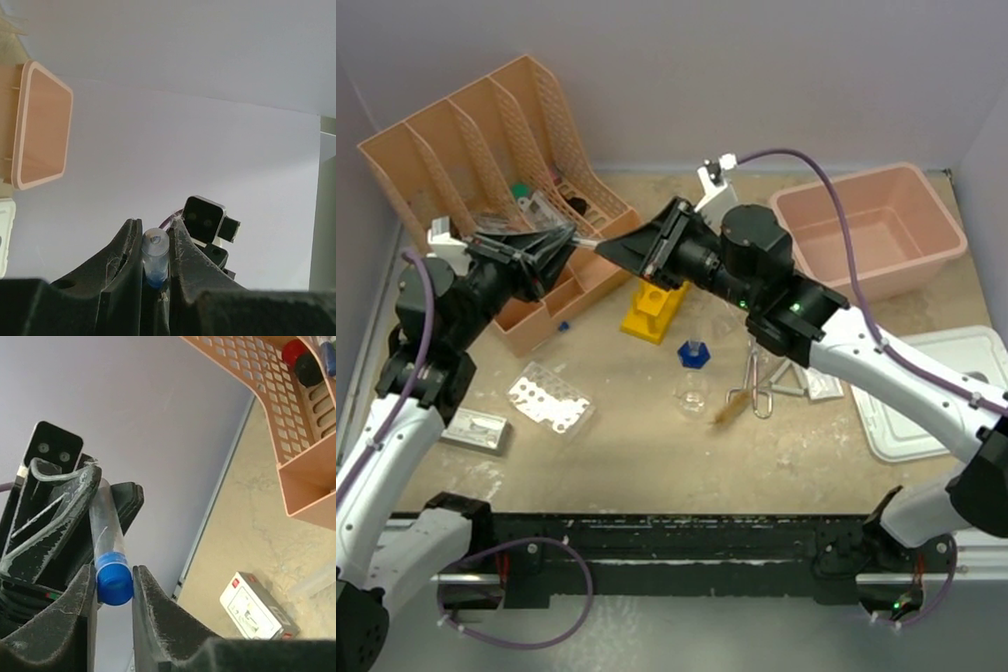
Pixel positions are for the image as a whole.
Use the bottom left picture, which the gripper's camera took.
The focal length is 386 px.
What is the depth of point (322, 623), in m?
0.443
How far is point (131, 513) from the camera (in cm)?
18.1
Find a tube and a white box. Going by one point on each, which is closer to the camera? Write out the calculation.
Tube: pixel (108, 531), depth ≈ 15.7 cm
White box: pixel (257, 607), depth ≈ 49.2 cm
Depths: 15.7 < 49.2
Closer: tube
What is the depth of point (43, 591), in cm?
22.8
